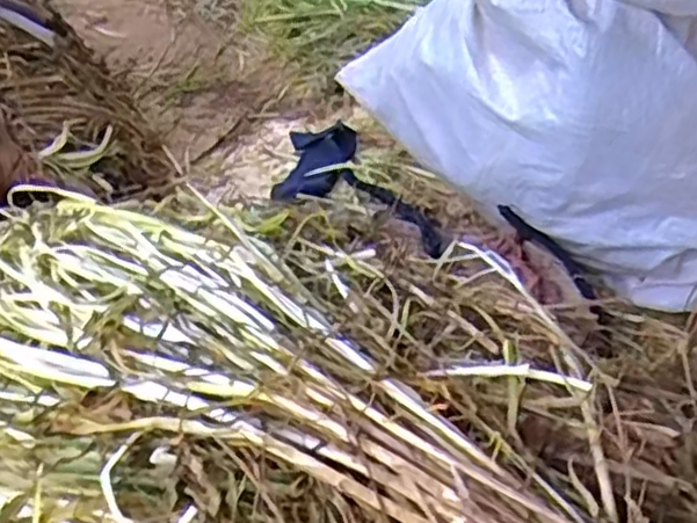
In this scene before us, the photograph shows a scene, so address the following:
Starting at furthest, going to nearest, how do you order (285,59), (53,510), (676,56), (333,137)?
(285,59) → (333,137) → (676,56) → (53,510)

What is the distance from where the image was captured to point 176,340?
48.6cm

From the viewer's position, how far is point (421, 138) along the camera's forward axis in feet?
2.971

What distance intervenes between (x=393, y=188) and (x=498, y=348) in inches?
17.36

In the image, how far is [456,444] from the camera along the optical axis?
44.2cm

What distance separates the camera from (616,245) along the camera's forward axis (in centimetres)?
78.6

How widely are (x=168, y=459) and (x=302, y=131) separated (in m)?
0.759

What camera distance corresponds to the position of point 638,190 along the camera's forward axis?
0.726 meters

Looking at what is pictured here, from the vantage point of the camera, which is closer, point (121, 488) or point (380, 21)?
point (121, 488)

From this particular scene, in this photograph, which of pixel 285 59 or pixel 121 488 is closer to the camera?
pixel 121 488

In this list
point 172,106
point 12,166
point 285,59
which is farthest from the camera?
point 285,59

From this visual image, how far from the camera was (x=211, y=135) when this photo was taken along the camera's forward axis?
1.129 metres

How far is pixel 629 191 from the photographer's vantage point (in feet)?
2.397

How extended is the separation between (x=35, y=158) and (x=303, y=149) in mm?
344

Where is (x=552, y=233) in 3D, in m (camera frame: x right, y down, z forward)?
(0.217, -0.030, 0.820)

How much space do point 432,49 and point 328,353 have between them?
18.82 inches

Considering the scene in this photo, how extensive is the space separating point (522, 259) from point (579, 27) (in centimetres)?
26.4

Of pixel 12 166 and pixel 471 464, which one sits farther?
pixel 12 166

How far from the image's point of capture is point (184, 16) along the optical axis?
1427 mm

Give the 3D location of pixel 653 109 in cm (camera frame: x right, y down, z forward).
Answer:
(26.8, -13.4, 68.0)

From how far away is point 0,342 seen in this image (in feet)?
1.742

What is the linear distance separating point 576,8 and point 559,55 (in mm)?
40

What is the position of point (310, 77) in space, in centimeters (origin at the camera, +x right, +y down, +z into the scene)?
(-6.1, -29.4, 123.7)
